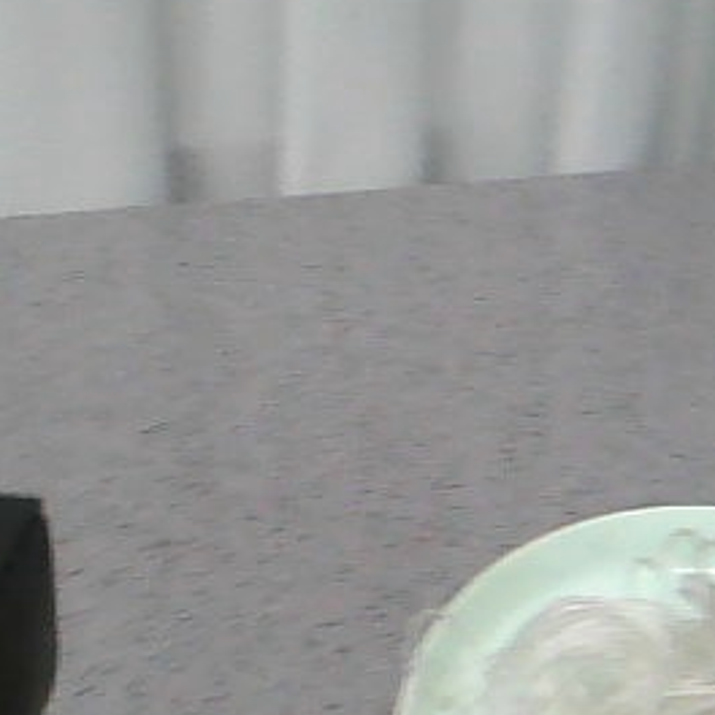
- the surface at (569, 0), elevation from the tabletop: 8.8 cm
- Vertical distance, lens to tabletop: 30.8 cm
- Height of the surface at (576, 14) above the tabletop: 8.3 cm
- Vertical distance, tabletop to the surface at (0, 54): 8.4 cm
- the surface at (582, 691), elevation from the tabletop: 5.4 cm
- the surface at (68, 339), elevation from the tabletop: 0.0 cm
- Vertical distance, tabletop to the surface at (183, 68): 5.8 cm
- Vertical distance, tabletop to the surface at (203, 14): 8.5 cm
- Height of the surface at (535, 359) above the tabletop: 0.0 cm
